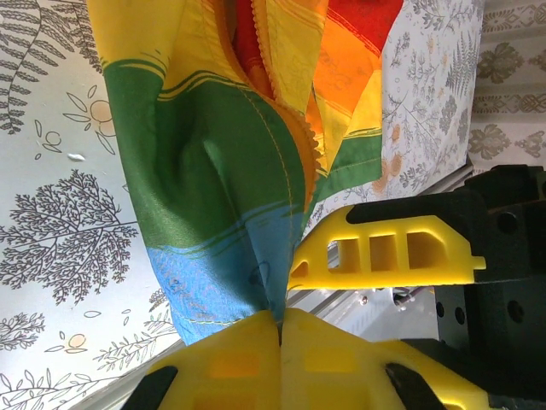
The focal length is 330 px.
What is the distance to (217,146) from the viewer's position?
100 mm

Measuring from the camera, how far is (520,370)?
10.1 cm

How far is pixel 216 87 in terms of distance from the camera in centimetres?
10.6

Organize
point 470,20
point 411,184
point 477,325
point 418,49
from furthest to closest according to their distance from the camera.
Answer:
point 470,20
point 411,184
point 418,49
point 477,325

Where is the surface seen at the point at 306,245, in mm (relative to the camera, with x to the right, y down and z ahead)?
(10, 13, 105)

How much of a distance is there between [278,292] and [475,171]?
697 mm

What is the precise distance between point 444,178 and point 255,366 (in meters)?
0.568

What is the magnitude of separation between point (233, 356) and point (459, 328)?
0.103 m

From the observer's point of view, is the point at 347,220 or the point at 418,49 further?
the point at 418,49

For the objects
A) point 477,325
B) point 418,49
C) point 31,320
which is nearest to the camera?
point 477,325

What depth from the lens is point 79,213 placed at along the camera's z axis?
0.156 meters

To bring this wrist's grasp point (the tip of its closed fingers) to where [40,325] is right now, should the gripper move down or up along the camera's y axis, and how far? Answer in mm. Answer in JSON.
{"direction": "down", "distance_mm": 21}

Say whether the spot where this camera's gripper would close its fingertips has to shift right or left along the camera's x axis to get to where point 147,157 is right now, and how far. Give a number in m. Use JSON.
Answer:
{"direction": "left", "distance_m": 0.040}

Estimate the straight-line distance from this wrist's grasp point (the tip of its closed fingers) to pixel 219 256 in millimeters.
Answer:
27

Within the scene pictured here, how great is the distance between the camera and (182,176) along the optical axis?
0.100 m

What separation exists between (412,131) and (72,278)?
0.398m

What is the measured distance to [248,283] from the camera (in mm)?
101

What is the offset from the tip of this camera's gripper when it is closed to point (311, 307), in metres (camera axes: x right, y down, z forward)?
(0.033, 0.064, 0.228)

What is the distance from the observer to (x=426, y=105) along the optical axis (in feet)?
1.433

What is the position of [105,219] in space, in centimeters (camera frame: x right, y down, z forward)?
(-8.5, 0.7, 16.5)

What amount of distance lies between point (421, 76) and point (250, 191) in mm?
396

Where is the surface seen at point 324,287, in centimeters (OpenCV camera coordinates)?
(1.5, 2.5, 10.1)

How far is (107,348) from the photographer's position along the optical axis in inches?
7.02

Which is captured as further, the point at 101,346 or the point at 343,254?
the point at 101,346

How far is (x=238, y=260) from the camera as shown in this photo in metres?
0.101

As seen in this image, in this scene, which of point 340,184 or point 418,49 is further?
point 418,49

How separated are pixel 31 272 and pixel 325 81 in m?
0.212
